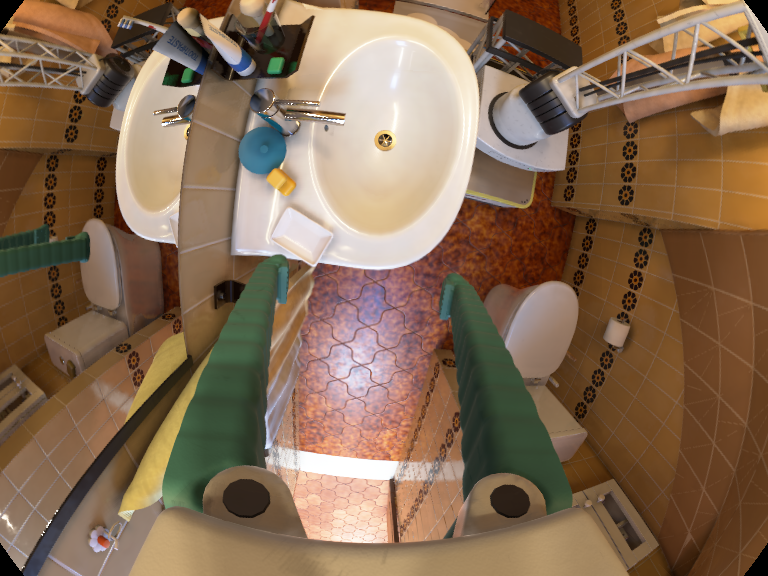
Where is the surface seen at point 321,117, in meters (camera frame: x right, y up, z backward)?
(-0.107, 0.292, -0.406)

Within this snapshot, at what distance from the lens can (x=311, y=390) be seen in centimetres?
158.2

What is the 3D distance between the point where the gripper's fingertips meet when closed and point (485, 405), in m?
0.227

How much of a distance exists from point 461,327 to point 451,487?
107.6cm

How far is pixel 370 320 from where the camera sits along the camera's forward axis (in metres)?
1.462

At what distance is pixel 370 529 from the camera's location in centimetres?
219.6

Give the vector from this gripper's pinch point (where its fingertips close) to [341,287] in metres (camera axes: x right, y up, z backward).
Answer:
(-0.196, -0.001, -1.099)

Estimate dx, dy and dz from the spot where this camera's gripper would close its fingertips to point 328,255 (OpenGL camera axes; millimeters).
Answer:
(-95, 64, -263)

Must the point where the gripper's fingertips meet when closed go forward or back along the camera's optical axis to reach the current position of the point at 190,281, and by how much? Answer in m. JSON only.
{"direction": "forward", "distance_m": 0.077}

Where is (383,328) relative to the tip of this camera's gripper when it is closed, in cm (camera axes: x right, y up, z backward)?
(1.8, -22.1, -117.7)

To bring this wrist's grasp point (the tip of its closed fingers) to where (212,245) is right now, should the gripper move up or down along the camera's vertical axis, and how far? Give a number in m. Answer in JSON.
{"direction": "up", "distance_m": 0.074}

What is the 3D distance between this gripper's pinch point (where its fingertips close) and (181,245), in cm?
29.4

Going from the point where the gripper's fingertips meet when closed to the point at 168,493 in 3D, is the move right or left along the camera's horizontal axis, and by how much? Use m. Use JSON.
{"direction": "left", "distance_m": 0.025}

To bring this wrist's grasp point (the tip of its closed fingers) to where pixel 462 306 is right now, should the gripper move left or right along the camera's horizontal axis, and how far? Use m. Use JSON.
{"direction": "right", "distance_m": 0.080}

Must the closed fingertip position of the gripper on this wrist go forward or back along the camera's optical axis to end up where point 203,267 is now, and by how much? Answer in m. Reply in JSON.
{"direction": "forward", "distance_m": 0.114}

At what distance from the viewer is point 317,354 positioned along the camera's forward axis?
1.509 m

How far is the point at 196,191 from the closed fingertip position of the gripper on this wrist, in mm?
314

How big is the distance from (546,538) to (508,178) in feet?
3.944

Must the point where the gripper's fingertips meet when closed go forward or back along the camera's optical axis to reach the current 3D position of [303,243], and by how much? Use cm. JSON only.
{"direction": "forward", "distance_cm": 25.2}

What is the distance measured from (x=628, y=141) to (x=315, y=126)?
1.205 meters
